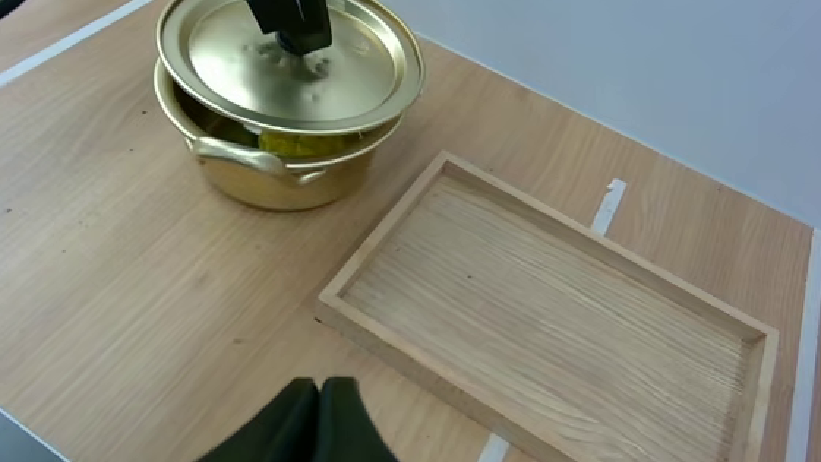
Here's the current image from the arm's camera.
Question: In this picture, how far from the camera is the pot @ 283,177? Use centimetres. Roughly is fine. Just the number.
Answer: 33

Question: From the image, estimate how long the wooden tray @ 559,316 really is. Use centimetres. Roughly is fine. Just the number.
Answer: 26

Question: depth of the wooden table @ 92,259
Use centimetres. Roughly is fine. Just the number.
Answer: 36

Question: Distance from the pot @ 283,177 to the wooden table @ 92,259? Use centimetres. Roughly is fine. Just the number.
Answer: 14

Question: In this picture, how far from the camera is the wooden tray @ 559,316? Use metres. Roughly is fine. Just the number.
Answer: 0.38

